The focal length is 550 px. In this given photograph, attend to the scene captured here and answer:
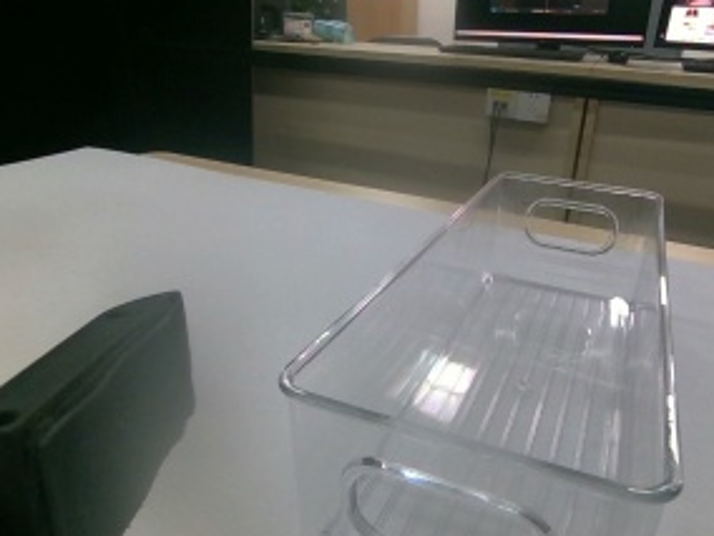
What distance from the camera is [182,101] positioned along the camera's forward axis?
154.6 centimetres

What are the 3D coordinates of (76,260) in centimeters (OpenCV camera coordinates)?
(-19.4, -0.5, 39.9)

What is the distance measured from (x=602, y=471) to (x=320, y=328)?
0.539 ft

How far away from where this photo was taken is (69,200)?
1.711 ft

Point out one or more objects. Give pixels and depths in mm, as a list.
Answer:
- bin [504, 373]: 271 mm

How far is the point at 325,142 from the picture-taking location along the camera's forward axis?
1787mm

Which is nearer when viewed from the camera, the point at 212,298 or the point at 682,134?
the point at 212,298

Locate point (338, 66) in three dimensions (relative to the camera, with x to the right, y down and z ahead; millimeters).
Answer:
(-41, -473, 1294)

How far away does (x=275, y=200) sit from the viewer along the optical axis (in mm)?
518

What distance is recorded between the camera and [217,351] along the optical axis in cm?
29.4

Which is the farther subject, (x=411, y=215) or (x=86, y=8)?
(x=86, y=8)

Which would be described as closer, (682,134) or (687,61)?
(682,134)

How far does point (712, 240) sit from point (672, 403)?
152.8cm

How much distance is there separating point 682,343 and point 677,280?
91 mm

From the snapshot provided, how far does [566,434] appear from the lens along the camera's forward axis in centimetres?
23.0

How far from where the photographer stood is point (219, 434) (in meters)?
0.24

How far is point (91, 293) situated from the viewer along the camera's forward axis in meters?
0.35

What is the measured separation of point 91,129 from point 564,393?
1.54 metres
